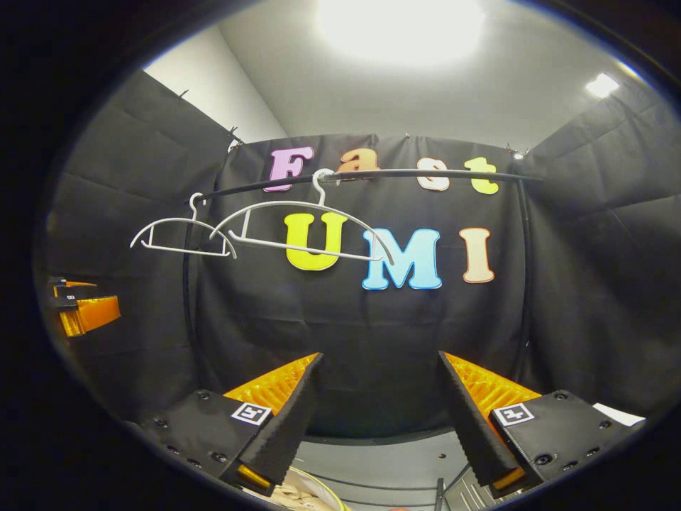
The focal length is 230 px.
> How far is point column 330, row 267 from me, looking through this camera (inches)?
40.8
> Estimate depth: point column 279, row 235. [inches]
43.2
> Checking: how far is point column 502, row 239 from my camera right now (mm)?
913
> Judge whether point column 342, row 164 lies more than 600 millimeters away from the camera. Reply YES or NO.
YES
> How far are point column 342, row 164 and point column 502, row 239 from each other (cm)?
95.7
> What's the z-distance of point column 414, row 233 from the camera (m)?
0.979
